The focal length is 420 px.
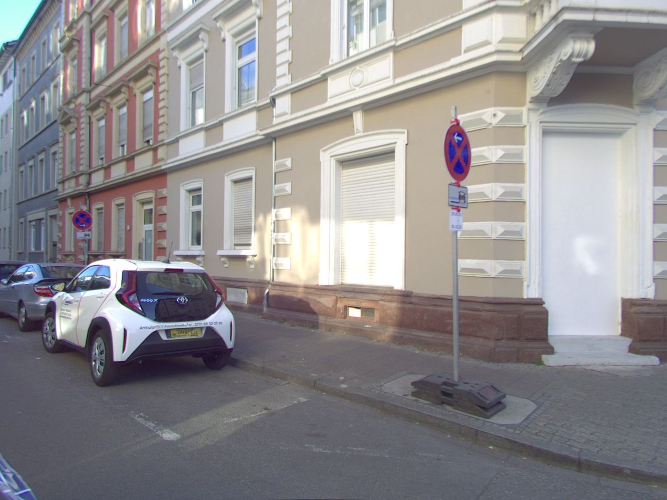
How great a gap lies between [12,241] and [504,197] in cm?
3280

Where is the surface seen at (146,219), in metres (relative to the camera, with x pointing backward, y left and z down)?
(-15.01, 6.86, -1.07)

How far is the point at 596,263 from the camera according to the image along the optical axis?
20.8 ft

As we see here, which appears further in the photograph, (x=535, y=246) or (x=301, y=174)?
(x=301, y=174)

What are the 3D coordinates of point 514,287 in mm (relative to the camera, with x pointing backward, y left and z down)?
(-6034, -2575, 520)

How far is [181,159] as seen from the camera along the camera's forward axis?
12.1m

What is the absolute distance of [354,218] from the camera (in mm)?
8120

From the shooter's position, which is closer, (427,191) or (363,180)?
(427,191)

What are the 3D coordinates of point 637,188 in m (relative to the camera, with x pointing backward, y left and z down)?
(-6.21, -4.42, -0.87)

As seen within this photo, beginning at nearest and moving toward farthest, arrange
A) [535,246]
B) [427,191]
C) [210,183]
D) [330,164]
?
[535,246] → [427,191] → [330,164] → [210,183]

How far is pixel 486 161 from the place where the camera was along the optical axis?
6147 mm

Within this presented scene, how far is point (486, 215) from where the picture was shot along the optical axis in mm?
6138

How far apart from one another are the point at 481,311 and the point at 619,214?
8.45ft

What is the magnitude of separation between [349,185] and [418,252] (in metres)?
2.15

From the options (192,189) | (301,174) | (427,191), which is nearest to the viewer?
(427,191)

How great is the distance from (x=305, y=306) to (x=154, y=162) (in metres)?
8.57

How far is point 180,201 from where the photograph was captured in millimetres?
12527

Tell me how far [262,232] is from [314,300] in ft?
8.11

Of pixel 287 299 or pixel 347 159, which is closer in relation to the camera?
pixel 347 159

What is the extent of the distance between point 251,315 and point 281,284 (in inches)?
51.2

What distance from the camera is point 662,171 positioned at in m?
6.18

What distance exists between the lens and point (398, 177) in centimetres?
717

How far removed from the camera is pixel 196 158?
11754 mm
